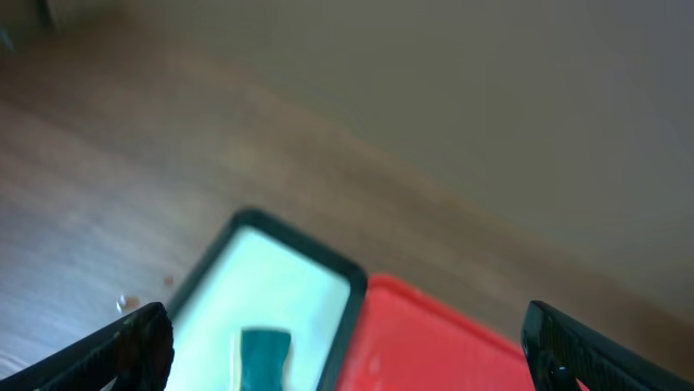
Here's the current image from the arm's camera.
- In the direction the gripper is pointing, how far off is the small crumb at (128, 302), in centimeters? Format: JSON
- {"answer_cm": 20.1}
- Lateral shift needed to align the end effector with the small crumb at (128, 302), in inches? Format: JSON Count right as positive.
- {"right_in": -8.8}
